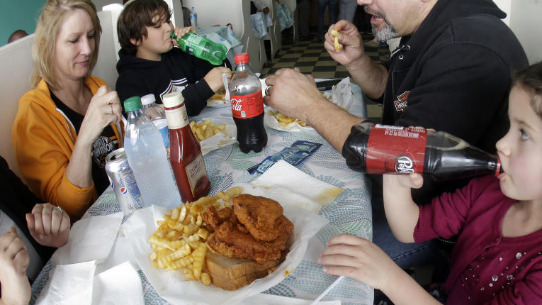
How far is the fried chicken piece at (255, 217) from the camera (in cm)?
84.0
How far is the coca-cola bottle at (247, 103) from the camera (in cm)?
134.2
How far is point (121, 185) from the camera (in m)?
1.007
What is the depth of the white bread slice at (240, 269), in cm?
79.2
